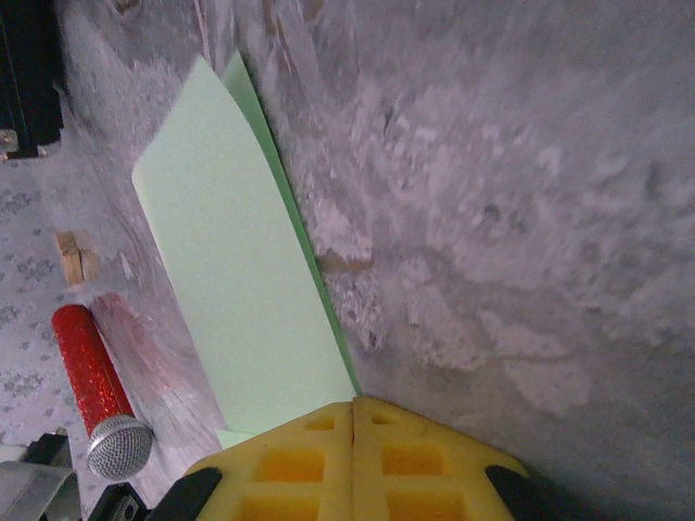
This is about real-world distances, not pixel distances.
> How far apart, point to point, are pixel (268, 118) and pixel (269, 64)?
11 millimeters
> I want to know how far pixel (217, 420) is from the camera.
A: 44 millimeters B: 194 millimeters C: 407 millimeters D: 93 millimeters
B
> Pixel (64, 259) and pixel (161, 444): which is further from the camera?
A: pixel (64, 259) B: pixel (161, 444)
A
> Which is farther away in this picture, pixel (49, 232) or pixel (269, 64)?
A: pixel (49, 232) B: pixel (269, 64)
A
